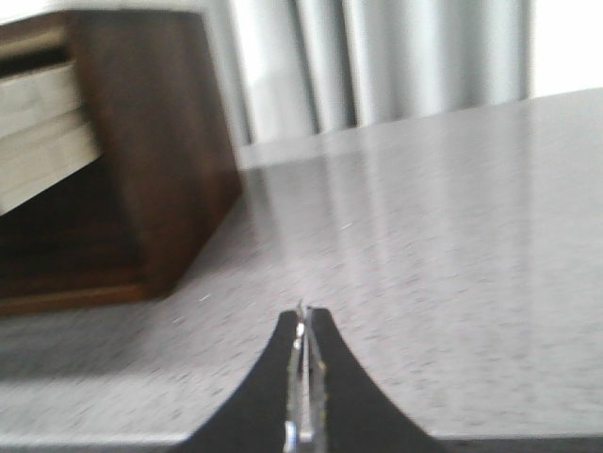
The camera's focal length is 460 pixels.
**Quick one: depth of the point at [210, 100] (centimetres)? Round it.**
51

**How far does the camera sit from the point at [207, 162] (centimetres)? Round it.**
48

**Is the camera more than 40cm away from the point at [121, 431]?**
no

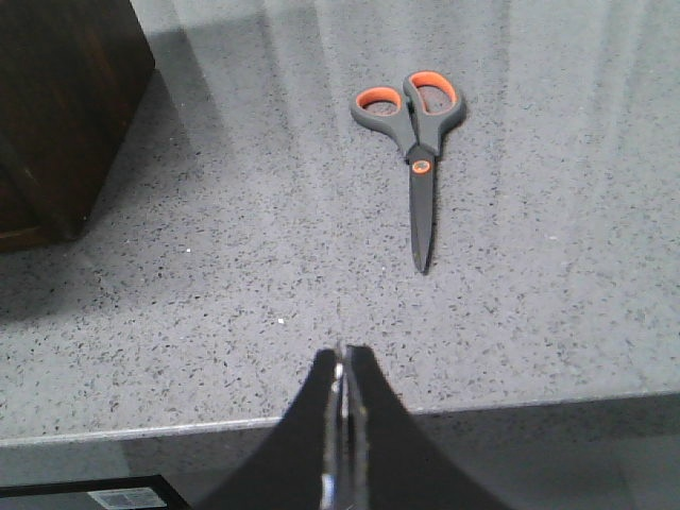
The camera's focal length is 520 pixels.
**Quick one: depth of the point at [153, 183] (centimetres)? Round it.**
37

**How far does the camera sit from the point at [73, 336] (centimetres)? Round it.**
28

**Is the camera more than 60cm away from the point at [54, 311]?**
no

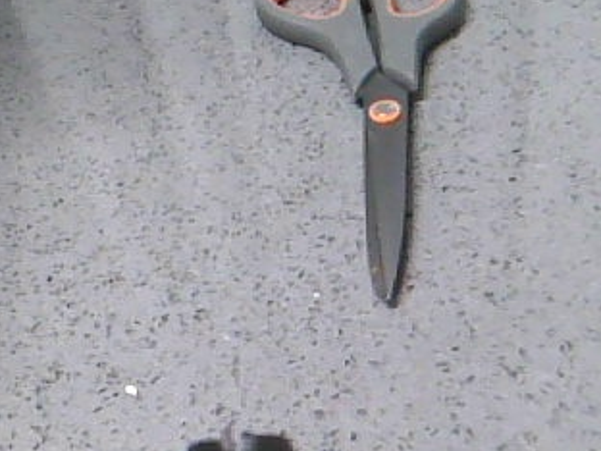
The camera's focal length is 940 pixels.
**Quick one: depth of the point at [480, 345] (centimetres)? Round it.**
26

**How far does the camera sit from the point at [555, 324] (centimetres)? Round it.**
26

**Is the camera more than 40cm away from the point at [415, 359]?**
no

